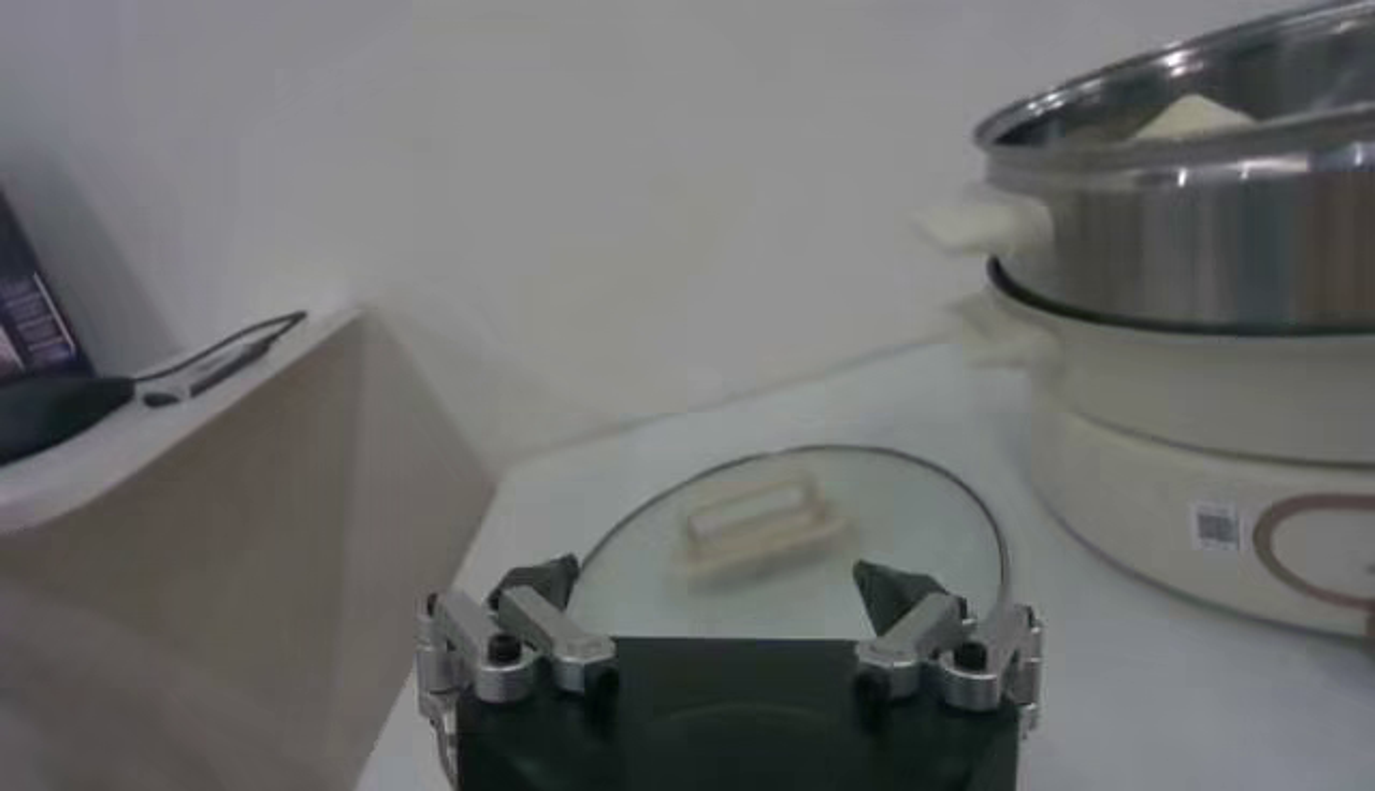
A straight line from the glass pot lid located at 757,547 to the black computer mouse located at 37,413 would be 19.0 in long.
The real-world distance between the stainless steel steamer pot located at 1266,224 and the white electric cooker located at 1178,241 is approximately 1.1 in.
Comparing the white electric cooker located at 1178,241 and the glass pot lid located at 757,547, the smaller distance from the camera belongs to the white electric cooker.
